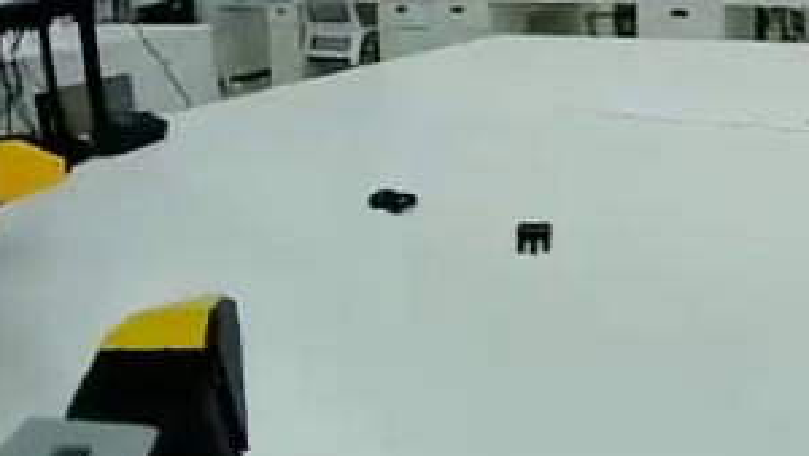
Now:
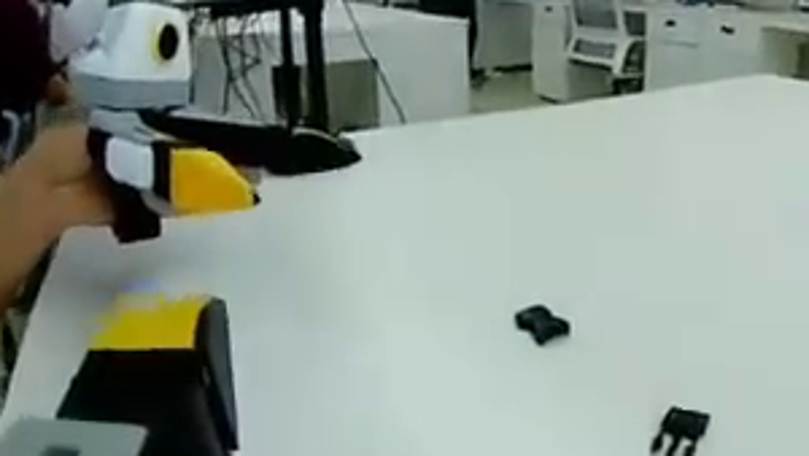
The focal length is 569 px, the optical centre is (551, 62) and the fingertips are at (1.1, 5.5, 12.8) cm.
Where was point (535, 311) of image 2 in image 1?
[384, 193]
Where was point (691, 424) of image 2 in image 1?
[541, 231]
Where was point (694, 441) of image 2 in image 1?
[547, 239]
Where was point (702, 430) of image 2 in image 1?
[549, 233]
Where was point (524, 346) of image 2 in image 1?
[382, 222]
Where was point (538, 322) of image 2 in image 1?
[389, 200]
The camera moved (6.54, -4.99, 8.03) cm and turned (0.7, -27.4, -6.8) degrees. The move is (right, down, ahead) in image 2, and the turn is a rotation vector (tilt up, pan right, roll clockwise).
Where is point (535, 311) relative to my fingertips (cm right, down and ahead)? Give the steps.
Same point in image 1: (384, 193)
Lens distortion: too large to triangulate
Depth: about 30.6 cm
Right of the camera: about -0.9 cm
Down from the camera: about 14.4 cm
From the fingertips = (right, down, depth) - fingertips = (-0.9, 14.4, 30.6) - (1.1, 5.5, 12.8) = (-2.0, 8.9, 17.8) cm
Would closing now pinch that exact spot? no
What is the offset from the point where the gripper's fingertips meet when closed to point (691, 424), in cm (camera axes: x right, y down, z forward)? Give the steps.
Same point in image 1: (541, 231)
Lens distortion: too large to triangulate
Depth: about 20.9 cm
Right of the camera: about 6.2 cm
Down from the camera: about 16.1 cm
From the fingertips = (right, down, depth) - fingertips = (6.2, 16.1, 20.9) - (1.1, 5.5, 12.8) = (5.1, 10.6, 8.1) cm
Would closing now pinch that exact spot? no
